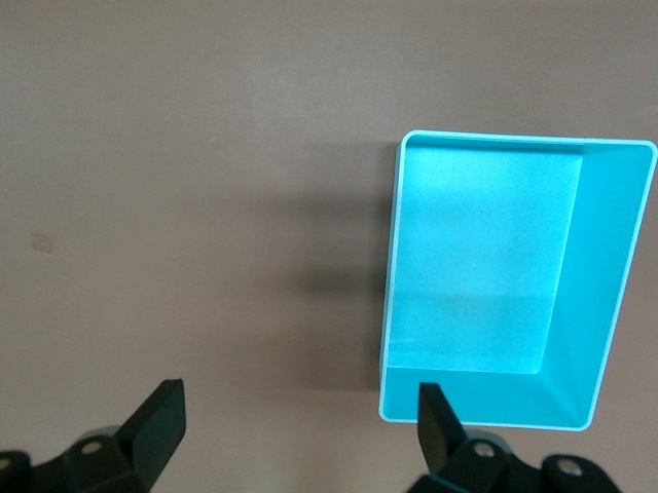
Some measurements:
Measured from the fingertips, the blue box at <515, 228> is 42 centimeters away.
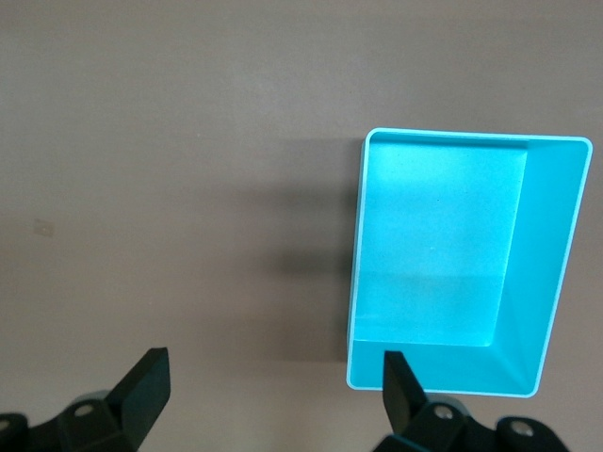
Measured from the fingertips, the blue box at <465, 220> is 43 centimeters away.
